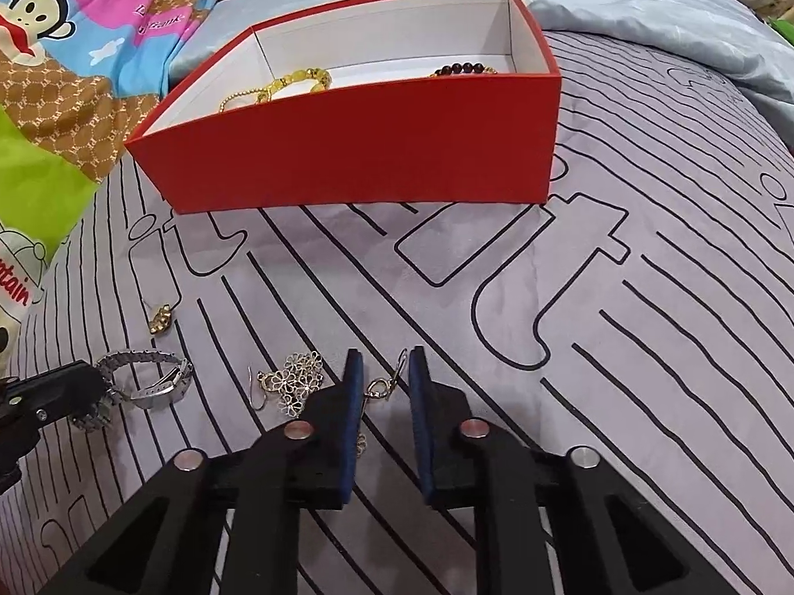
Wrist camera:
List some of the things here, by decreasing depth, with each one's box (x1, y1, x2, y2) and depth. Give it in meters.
gold bracelet: [219, 68, 332, 113], 0.263 m
gold earring: [143, 300, 173, 335], 0.162 m
silver earring: [256, 351, 324, 419], 0.135 m
silver earring: [356, 349, 408, 457], 0.129 m

